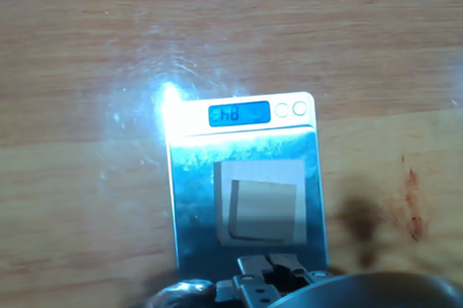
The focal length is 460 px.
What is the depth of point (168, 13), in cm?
33.0
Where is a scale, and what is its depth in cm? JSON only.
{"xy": [241, 138], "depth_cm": 31.6}
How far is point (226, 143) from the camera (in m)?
0.316
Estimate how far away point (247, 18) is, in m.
0.331
